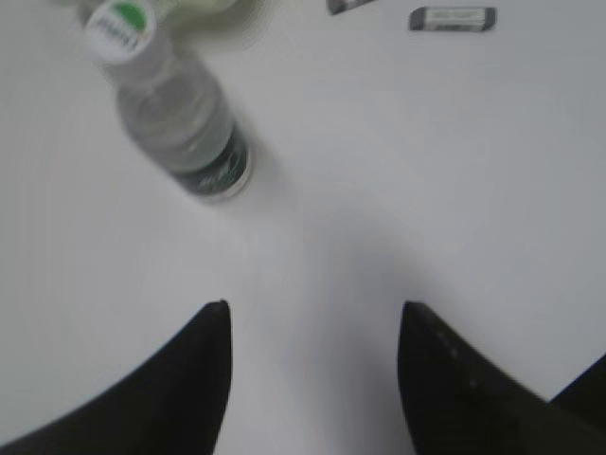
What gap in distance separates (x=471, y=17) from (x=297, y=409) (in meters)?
0.316

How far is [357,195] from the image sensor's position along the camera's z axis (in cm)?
34.6

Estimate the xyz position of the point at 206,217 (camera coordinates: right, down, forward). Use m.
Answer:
(-0.073, 0.006, 0.352)

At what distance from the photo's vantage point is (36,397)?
333 millimetres

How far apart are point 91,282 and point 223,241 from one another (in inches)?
4.05

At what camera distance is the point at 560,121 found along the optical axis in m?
0.346

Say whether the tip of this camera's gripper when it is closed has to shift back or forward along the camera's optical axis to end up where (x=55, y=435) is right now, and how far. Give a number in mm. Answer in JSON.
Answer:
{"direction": "back", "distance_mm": 55}

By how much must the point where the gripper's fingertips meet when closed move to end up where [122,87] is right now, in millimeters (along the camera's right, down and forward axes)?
(-88, -93, 101)

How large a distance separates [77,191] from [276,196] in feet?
0.516

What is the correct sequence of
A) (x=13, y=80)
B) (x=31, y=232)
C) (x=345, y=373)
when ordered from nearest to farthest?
(x=345, y=373)
(x=31, y=232)
(x=13, y=80)

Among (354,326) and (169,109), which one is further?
(354,326)

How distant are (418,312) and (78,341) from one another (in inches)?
12.06

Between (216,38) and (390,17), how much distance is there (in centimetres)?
14.3

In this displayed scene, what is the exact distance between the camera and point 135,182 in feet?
1.193

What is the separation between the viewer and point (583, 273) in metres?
0.320

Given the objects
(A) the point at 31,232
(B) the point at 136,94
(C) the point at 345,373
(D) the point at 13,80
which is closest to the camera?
(B) the point at 136,94

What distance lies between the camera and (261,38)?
382mm

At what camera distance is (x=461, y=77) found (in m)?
0.360

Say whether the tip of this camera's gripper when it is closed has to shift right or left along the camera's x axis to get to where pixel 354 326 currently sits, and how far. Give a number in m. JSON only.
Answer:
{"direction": "right", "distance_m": 0.033}

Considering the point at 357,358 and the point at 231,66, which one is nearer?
the point at 357,358

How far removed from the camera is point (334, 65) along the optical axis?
0.371 meters

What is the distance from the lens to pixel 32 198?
36.8cm

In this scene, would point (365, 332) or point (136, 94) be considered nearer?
point (136, 94)

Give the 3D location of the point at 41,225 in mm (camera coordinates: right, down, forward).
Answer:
(-202, 12, 363)

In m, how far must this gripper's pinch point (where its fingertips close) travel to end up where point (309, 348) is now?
0.213

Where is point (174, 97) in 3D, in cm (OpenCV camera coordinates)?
(-6.4, -5.7, 23.4)

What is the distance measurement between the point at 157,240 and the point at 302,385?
149mm
